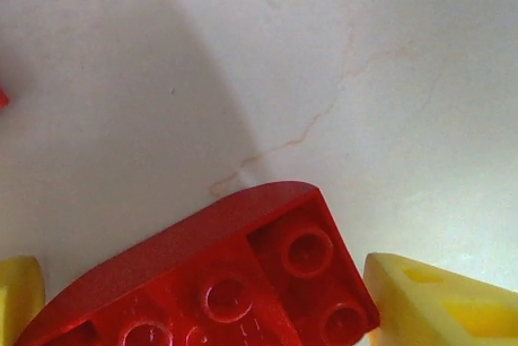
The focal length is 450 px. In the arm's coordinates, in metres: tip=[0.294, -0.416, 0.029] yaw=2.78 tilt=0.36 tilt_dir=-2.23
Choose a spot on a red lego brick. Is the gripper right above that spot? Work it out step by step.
Red lego brick: at (244, 293)
Spot straight below the gripper: (200, 280)
Error right in the picture: about 0.005 m
Error up in the picture: about 0.006 m, ignoring height (the point only appears below the landing spot because of the viewpoint)
Picture right, in the arm's axes = (cos(yaw), sin(yaw)) = (cos(2.78), sin(2.78)) = (-0.935, 0.354)
Picture up, in the arm's axes = (-sin(yaw), cos(yaw)) = (-0.354, -0.935)
Move = error right * picture right + error up * picture up = 0.005 * (-0.935, 0.354) + 0.006 * (-0.354, -0.935) = (-0.007, -0.004) m
New position = tip + move = (0.294, -0.416) + (-0.007, -0.004) = (0.287, -0.420) m
Length of the move = sqrt((-0.007)^2 + (-0.004)^2) = 0.008 m
Lined up (within 0.02 m)? 0.008 < 0.02, so yes
